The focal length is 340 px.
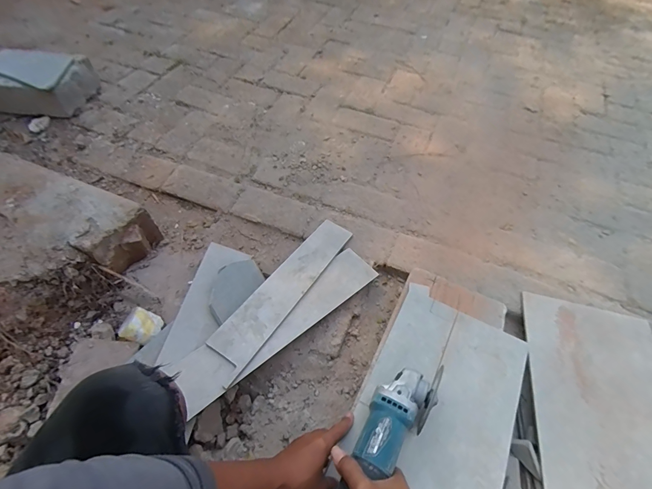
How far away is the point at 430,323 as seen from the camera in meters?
0.634

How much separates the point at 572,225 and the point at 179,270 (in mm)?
998

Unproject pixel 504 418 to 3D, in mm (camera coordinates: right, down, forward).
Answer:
(284, 277, 541)

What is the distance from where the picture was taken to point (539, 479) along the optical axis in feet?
1.833

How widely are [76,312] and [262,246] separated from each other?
16.47 inches

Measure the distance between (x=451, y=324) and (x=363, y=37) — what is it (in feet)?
4.242

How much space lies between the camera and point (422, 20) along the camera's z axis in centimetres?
152.7

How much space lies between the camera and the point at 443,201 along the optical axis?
2.985ft

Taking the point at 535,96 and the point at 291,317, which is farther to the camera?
the point at 535,96

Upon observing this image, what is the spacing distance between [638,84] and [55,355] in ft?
6.601

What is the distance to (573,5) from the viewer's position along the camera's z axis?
1733 mm

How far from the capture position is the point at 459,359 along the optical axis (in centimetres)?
59.8

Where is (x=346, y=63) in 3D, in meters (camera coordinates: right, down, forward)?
(0.080, -0.693, 1.301)

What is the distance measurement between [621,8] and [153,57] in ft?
7.502

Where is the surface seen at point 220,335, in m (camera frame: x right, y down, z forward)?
(-0.204, 0.176, 0.658)

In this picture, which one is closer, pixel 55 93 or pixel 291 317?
pixel 291 317

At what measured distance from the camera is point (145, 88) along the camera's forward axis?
126.3cm

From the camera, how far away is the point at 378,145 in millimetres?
1041

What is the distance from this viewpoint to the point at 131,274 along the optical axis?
0.776 metres

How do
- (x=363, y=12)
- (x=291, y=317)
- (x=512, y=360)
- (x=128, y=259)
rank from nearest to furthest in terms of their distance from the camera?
1. (x=512, y=360)
2. (x=291, y=317)
3. (x=128, y=259)
4. (x=363, y=12)

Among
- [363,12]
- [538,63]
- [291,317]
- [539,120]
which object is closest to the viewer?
[291,317]

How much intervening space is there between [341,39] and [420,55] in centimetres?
33.4

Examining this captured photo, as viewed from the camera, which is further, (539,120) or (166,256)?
(539,120)
